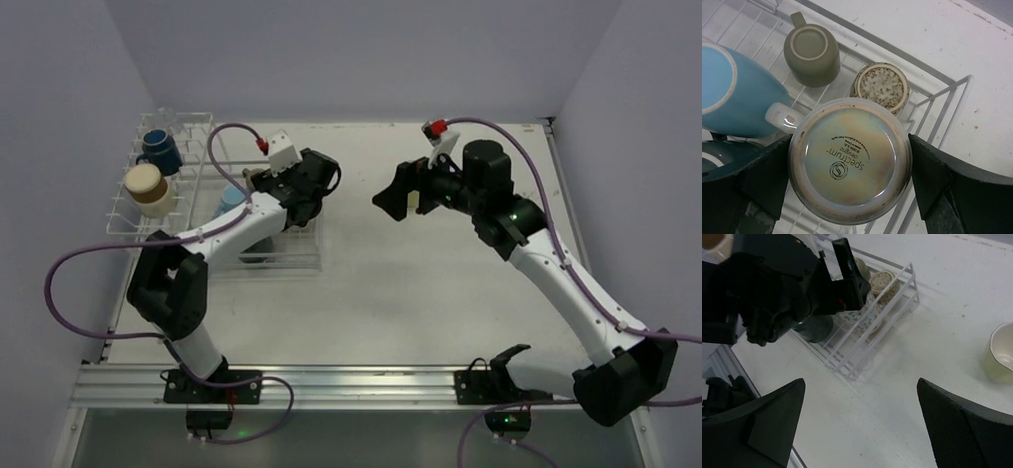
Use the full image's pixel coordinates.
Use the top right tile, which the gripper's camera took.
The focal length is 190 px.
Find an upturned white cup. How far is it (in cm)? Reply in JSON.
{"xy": [850, 159], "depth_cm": 11.8}
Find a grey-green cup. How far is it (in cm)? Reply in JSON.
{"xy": [811, 53], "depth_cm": 20.0}
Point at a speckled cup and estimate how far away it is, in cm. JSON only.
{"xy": [880, 87], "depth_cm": 21.8}
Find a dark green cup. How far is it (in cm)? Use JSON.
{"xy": [714, 159], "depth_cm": 14.5}
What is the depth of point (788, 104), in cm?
23.1
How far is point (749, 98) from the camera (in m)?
0.158
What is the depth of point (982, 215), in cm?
5.3
